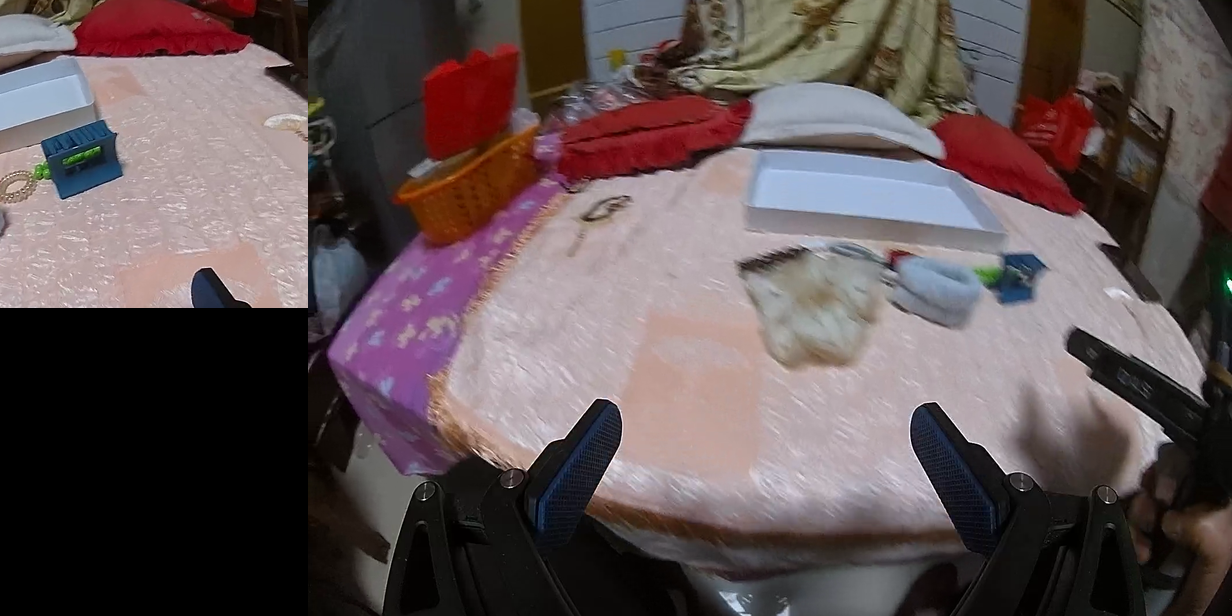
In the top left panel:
### What margin of depth does the shell hairpin at x=289, y=123 have over the blue holder at x=84, y=163?
9.1 cm.

### Find the real distance, not the image one, between the shell hairpin at x=289, y=123 and the blue holder at x=84, y=163.
25.9 cm.

### Hey, which is nearer the camera, the surface at x=43, y=106 or the surface at x=205, y=235?
The surface at x=205, y=235.

### Need the closer of the surface at x=110, y=213 and the surface at x=160, y=132 to the camera.
The surface at x=110, y=213.

### Checking: how far is the surface at x=132, y=271 from my camera right now?
18.7 cm.

### Which of the two, the surface at x=176, y=43 or the surface at x=105, y=283, is further from the camera?
The surface at x=176, y=43.

